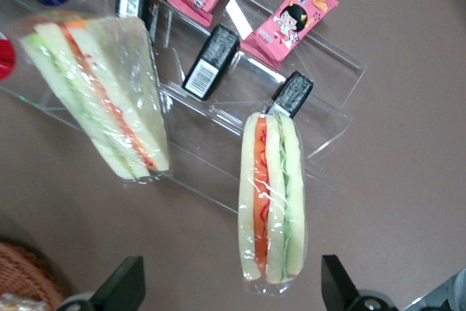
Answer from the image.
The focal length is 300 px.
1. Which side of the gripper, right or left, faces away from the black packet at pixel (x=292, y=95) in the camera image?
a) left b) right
a)
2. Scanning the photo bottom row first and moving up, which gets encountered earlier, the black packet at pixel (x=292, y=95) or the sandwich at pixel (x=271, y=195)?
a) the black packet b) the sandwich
b)
